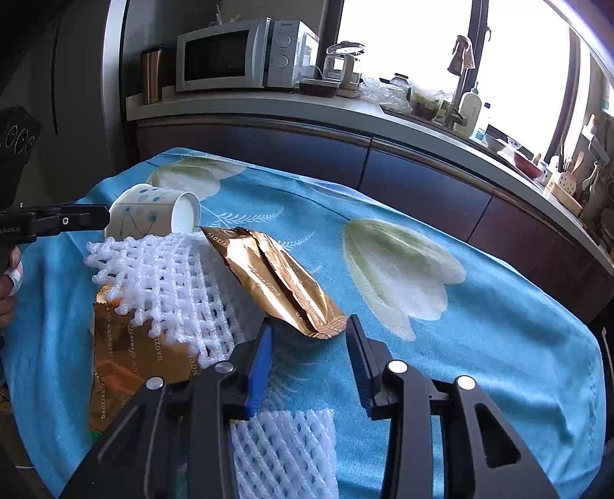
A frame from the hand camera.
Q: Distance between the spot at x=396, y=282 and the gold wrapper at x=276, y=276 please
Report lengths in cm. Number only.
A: 11.7
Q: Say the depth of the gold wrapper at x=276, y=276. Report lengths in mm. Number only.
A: 139
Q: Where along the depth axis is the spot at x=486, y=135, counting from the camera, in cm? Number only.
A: 72.7
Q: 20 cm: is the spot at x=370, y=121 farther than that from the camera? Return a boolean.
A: true
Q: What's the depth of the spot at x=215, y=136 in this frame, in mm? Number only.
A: 512
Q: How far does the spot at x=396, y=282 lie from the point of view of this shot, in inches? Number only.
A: 8.0
